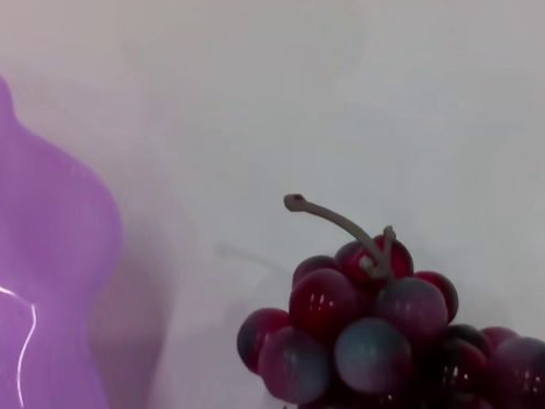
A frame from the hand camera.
Operator: Which of the two, the spot at pixel (22, 158) or the spot at pixel (205, 35), is further from the camera?
Robot: spot at pixel (205, 35)
Operator: Estimate how far from the lens the spot at pixel (367, 1) is. Use cm.
Robot: 29.8
Operator: how far the spot at pixel (205, 35) from the spot at pixel (182, 119)
Use cm.
Robot: 4.5
Operator: Quick one: depth of the spot at pixel (360, 111) (cm)?
Robot: 27.3
Operator: Distance of the spot at pixel (234, 136) from the lens (cm)?
Robot: 27.5
Operator: Checking: how far is the spot at pixel (411, 145) from my camera right now (cm)?
Robot: 26.3
Operator: What's the camera's distance to the spot at pixel (182, 119) (cm)?
Robot: 28.3
